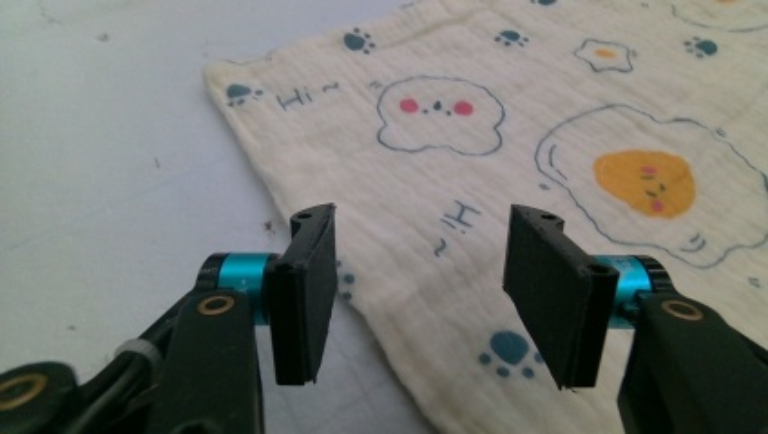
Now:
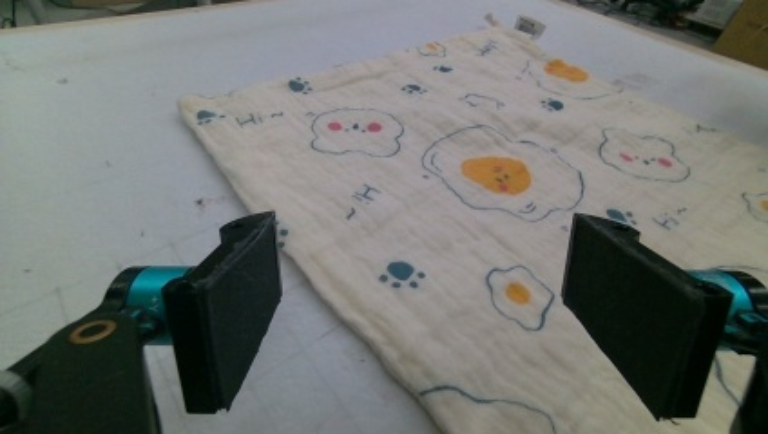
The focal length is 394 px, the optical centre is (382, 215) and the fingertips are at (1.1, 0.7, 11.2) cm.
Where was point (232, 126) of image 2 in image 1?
[272, 109]
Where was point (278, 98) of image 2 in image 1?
[330, 62]
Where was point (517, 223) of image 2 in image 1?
[679, 270]
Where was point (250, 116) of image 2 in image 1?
[295, 93]
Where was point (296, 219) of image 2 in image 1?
[363, 256]
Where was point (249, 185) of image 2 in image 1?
[295, 201]
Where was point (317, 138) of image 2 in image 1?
[386, 125]
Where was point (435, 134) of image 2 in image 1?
[550, 116]
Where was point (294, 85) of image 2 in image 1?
[351, 41]
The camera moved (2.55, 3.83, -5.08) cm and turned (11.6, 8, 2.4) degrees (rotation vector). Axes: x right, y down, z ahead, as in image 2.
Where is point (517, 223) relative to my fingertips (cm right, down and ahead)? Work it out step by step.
In image 1: (679, 270)
Lens distortion: small
Without the rotation = (679, 270) rotated by (-11.6, -8, -2.4) degrees = (615, 335)
Parallax in y = 335 - 223 = 112 px
Pixels from centre = 335 - 215 = 120 px
Depth = (focal length * move down - pixels from centre * move ahead) / parallax = (394 * 3.83 - 120 * (-5.08)) / 112 = (1509.02 - (-609.6)) / 112 = 2118.62 / 112 = 18.9 cm
Right of the camera = (x - centre x) * depth / focal length = (517 - 382) * 18.9 / 394 = 6.5 cm
Down from the camera = (y - centre y) * depth / focal length = (223 - 215) * 18.9 / 394 = 0.4 cm
Offset = (right, down, depth) - fingertips = (6.5, 0.4, 18.9) - (1.1, 0.7, 11.2) = (5.4, -0.3, 7.7) cm
Would closing now pinch that exact spot? no
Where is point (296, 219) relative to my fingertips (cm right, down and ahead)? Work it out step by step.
In image 1: (363, 256)
Lens distortion: small
Without the rotation = (363, 256) rotated by (-11.6, -8, -2.4) degrees = (308, 343)
Parallax in y = 343 - 219 = 124 px
Pixels from centre = 343 - 215 = 128 px
Depth = (focal length * move down - pixels from centre * move ahead) / parallax = (394 * 3.83 - 128 * (-5.08)) / 124 = (1509.02 - (-650.24)) / 124 = 2159.26 / 124 = 17.4 cm
Right of the camera = (x - centre x) * depth / focal length = (296 - 382) * 17.4 / 394 = -3.8 cm
Down from the camera = (y - centre y) * depth / focal length = (219 - 215) * 17.4 / 394 = 0.2 cm
Offset = (right, down, depth) - fingertips = (-3.8, 0.2, 17.4) - (1.1, 0.7, 11.2) = (-4.9, -0.5, 6.2) cm
Would closing now pinch that exact spot? no
